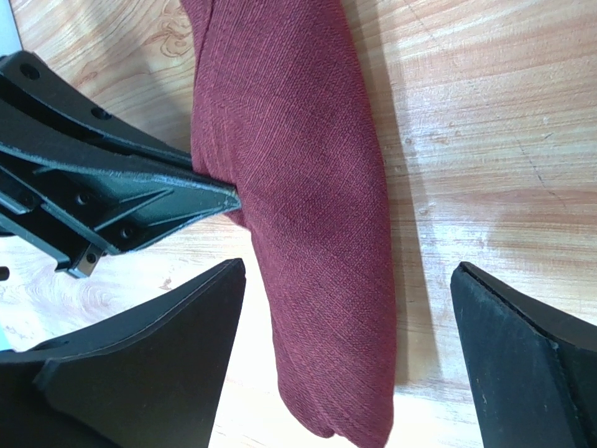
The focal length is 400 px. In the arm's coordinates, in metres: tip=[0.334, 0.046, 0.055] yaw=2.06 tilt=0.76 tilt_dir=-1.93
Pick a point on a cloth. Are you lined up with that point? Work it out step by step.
Cloth: at (285, 139)
Where the gripper would land if it went straight down: (375, 248)
Error right in the image ≈ -0.036 m
Error up in the image ≈ 0.044 m
Image right, in the arm's axes = (cos(yaw), sin(yaw)) = (cos(2.06), sin(2.06)) = (-0.470, 0.883)
Image up, in the arm's axes = (-sin(yaw), cos(yaw)) = (-0.883, -0.470)
Move = error right × image right + error up × image up = -0.036 × (-0.470, 0.883) + 0.044 × (-0.883, -0.470) = (-0.022, -0.052) m
Target = tip + move = (0.334, 0.046) + (-0.022, -0.052) = (0.312, -0.006) m
Distance to move = √((-0.022)² + (-0.052)²) = 0.056 m
Lined up (within 0.02 m)? 0.056 ≥ 0.02, so no
